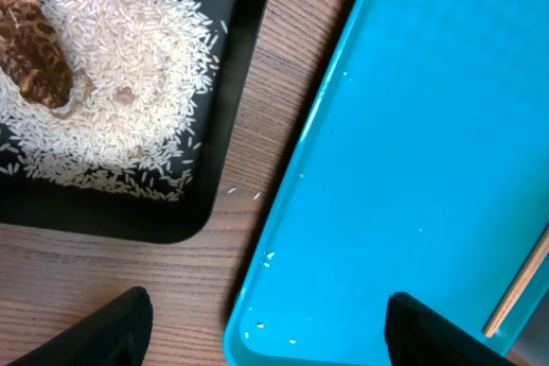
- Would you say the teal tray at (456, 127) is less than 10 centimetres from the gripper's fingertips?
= No
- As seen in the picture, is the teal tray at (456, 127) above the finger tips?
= Yes
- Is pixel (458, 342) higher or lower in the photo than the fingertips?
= Lower
